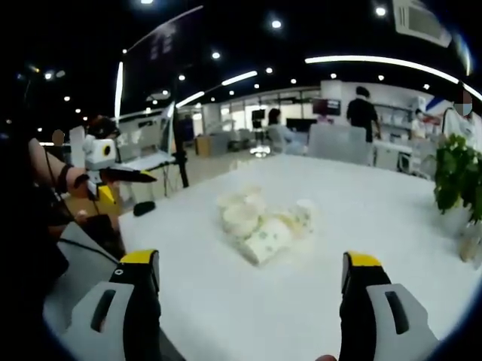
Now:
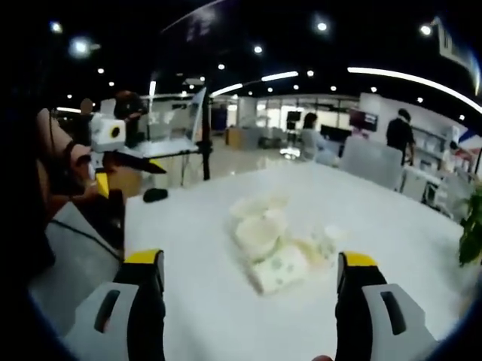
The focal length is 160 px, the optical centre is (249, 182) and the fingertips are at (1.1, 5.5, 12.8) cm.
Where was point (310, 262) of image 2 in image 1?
[292, 232]
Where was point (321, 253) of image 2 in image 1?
[300, 222]
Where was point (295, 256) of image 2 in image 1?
[278, 226]
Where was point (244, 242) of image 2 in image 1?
[231, 223]
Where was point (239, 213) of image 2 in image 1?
[223, 203]
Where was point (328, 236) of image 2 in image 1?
[302, 207]
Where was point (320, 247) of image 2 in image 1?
[297, 217]
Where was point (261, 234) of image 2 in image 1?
[245, 215]
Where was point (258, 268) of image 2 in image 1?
[248, 242]
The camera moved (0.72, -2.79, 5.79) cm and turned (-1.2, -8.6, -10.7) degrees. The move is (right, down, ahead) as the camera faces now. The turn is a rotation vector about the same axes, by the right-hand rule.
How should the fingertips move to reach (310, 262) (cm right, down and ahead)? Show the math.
Match in image 1: (292, 232)
Lens distortion: too large to triangulate
Depth ≈ 25.7 cm
Right of the camera ≈ 11.5 cm
Down from the camera ≈ 15.0 cm
From the fingertips = (right, down, depth) - fingertips = (11.5, 15.0, 25.7) - (1.1, 5.5, 12.8) = (10.4, 9.5, 12.9) cm
Would the fingertips close on that exact spot? no
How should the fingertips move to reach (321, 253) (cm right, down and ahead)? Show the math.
Match in image 1: (300, 222)
Lens distortion: too large to triangulate
Depth ≈ 25.3 cm
Right of the camera ≈ 13.5 cm
Down from the camera ≈ 13.1 cm
From the fingertips = (right, down, depth) - fingertips = (13.5, 13.1, 25.3) - (1.1, 5.5, 12.8) = (12.4, 7.6, 12.5) cm
Would the fingertips close on that exact spot? no
